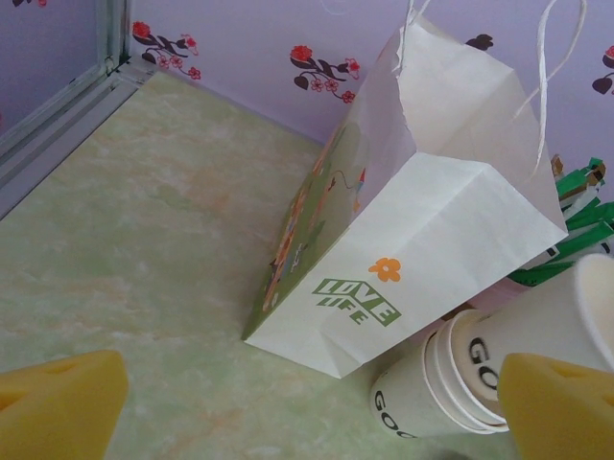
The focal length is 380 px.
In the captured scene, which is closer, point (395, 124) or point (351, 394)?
point (395, 124)

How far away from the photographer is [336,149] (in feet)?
1.040

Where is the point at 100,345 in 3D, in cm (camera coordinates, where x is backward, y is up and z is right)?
(-31.8, -9.9, -17.6)

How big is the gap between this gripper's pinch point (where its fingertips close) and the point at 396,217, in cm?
14.8

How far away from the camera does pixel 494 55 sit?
19.42 inches

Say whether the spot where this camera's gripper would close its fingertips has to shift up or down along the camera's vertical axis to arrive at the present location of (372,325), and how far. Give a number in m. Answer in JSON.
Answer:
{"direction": "down", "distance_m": 0.049}

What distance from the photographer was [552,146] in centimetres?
56.7

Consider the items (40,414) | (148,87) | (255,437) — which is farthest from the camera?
(148,87)

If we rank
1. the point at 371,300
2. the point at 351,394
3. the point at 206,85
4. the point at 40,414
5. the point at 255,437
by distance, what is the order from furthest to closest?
1. the point at 206,85
2. the point at 351,394
3. the point at 255,437
4. the point at 371,300
5. the point at 40,414

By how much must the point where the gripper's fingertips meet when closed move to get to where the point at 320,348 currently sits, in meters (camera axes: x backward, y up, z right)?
(-0.267, -0.084, 0.012)

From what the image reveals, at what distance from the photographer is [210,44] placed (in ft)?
1.820

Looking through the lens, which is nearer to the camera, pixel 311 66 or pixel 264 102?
pixel 311 66

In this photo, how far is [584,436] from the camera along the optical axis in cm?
6.7

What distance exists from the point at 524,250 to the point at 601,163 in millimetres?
198

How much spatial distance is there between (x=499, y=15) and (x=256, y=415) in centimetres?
53.0

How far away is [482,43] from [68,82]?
0.561m

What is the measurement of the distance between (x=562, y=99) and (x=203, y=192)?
501mm

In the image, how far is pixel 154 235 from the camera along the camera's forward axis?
0.398 meters

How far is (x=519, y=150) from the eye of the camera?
27.2 centimetres

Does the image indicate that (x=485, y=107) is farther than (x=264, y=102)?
No

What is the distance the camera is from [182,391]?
0.322 meters

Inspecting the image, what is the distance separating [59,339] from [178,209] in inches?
6.95

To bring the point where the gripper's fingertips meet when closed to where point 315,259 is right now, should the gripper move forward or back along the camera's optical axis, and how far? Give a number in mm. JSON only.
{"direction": "forward", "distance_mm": 161}

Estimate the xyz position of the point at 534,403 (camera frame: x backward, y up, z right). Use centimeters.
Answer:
(-8.0, -3.8, 4.9)

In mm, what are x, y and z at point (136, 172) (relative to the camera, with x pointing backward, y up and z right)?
(-436, 66, -198)

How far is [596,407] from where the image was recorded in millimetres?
65

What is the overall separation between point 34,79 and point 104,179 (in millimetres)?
171
